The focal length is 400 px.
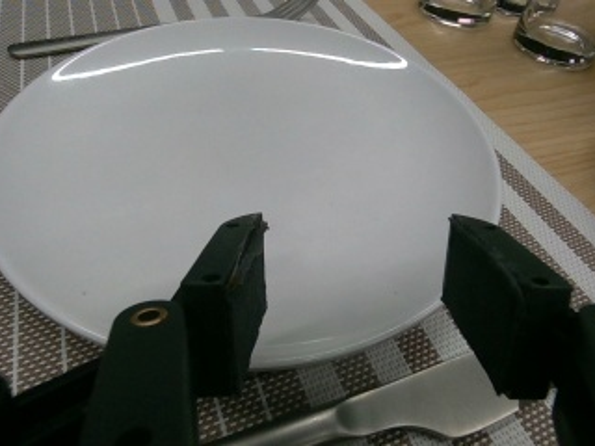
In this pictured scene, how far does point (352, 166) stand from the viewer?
17.8 centimetres

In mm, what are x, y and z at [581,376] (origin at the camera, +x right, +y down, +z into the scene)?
(43, 23, 59)

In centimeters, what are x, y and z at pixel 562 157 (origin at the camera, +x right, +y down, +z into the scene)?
(13.7, -3.4, 20.1)

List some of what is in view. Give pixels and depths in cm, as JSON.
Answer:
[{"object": "table knife", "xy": [406, 404], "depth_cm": 11.3}, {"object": "white plate", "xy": [229, 158], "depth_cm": 17.5}]

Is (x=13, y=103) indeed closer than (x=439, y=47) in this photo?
Yes

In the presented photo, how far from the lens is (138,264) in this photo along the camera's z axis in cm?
13.7

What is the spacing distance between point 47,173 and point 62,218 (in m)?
0.023

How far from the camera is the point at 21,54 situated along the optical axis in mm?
220

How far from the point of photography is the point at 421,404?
0.114 metres

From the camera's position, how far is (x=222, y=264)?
7.5 centimetres

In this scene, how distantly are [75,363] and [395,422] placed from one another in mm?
95

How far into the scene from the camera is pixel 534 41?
0.861ft

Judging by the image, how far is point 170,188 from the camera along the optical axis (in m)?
0.162

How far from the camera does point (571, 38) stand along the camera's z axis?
25.4 centimetres

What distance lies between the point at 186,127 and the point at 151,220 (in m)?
0.055

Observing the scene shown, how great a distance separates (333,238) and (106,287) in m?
0.078

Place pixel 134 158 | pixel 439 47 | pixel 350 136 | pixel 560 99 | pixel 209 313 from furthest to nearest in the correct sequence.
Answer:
pixel 439 47
pixel 560 99
pixel 350 136
pixel 134 158
pixel 209 313

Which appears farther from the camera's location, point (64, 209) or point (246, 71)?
point (246, 71)
